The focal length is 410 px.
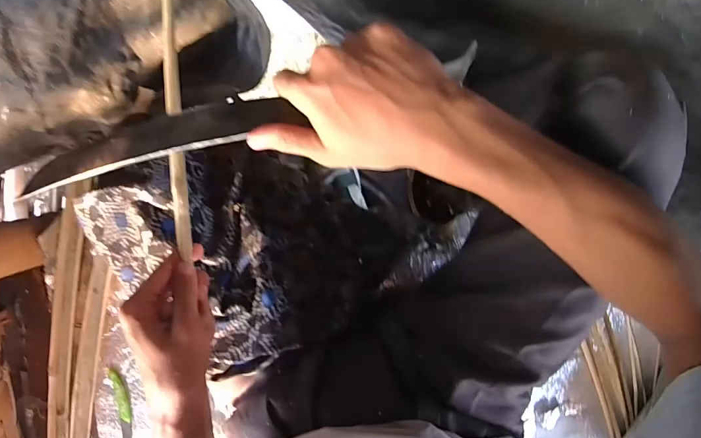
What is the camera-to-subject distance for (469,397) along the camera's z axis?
364 mm

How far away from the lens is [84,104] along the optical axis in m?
0.386

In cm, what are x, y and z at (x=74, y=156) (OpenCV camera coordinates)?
(-23.6, -5.6, 28.8)

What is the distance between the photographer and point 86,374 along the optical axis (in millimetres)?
517

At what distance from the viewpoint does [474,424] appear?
14.62 inches

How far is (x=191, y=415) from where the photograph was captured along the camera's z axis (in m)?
0.253

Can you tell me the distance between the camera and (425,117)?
0.218m

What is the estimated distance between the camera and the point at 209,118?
0.283 m

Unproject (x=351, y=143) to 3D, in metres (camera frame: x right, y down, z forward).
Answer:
(0.002, -0.045, 0.240)

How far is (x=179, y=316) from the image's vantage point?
260 mm

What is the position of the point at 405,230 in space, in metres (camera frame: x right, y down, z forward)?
(0.071, 0.015, 0.519)

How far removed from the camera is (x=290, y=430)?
37.2 centimetres
